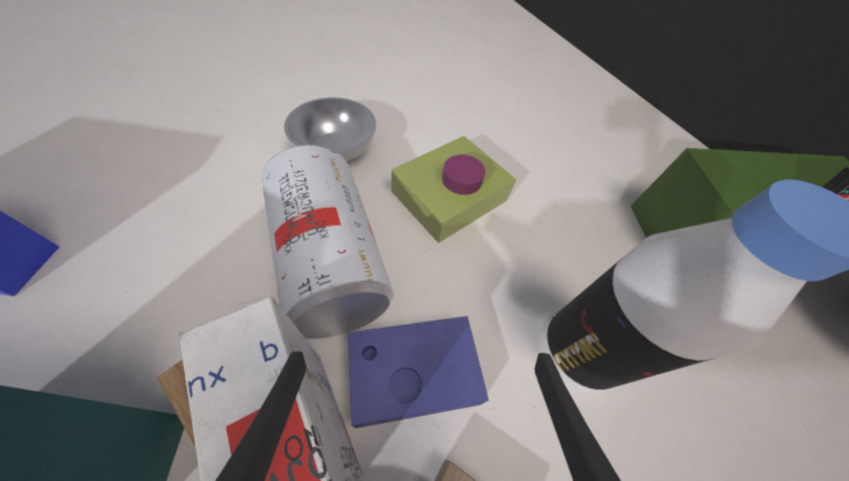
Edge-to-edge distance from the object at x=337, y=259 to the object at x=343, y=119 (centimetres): 2.4
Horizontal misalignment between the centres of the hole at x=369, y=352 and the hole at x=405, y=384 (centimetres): 2.8
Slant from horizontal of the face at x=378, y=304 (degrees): 90
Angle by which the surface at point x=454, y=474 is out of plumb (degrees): 90
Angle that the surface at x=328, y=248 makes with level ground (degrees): 5
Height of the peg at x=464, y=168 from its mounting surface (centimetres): 1.2
